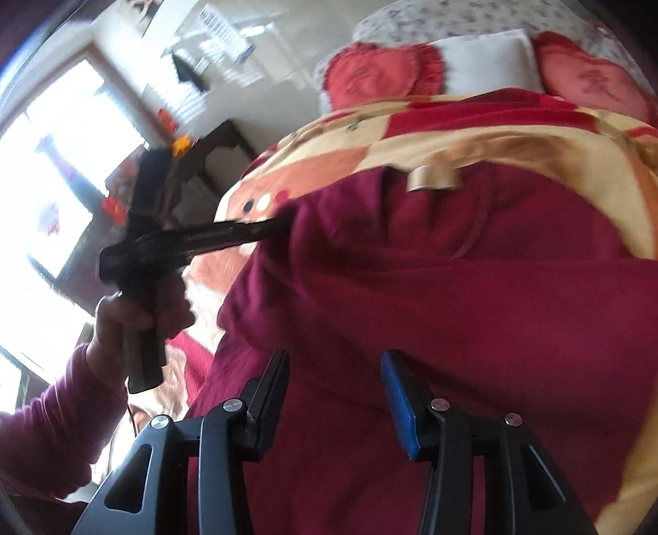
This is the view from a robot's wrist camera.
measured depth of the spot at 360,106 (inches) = 16
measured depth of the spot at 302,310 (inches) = 8
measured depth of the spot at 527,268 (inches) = 5
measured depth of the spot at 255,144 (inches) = 62
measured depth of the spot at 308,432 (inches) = 6
